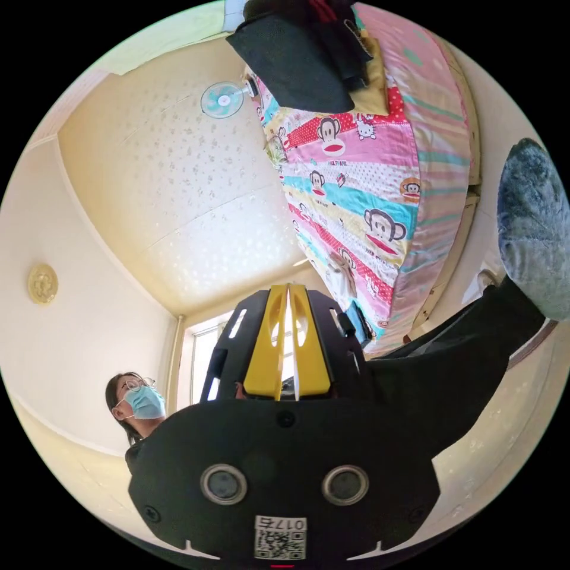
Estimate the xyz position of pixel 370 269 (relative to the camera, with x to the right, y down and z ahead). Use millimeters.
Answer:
(406, -100, 707)

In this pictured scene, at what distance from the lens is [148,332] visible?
6.685ft

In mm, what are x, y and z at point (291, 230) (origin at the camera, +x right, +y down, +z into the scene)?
(111, -834, 2192)

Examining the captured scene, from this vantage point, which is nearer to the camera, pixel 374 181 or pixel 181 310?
pixel 374 181

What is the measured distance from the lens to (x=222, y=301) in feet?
9.05

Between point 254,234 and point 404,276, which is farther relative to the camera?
point 254,234

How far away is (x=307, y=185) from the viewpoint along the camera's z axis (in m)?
1.02

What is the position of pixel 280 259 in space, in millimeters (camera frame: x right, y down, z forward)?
(-48, -479, 2484)

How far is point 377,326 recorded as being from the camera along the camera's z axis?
2.806 ft

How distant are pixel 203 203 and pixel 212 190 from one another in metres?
0.18

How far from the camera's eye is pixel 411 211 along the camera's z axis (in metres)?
0.37

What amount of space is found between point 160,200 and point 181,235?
0.53 meters

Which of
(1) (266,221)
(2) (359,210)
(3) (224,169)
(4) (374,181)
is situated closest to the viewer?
(4) (374,181)

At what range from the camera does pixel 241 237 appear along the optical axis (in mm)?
2085

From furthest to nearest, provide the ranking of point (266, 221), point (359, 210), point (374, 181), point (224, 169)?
point (266, 221) → point (224, 169) → point (359, 210) → point (374, 181)

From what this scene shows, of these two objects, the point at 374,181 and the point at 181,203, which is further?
the point at 181,203

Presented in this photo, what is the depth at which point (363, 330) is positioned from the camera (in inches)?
39.51

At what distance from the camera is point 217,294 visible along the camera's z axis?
2647 millimetres

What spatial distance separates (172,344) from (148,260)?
1447 millimetres

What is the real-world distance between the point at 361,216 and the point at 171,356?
3.00 metres

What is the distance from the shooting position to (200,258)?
2136 millimetres

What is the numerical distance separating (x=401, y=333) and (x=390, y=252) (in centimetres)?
77.4

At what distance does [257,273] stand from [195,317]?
56.20 inches
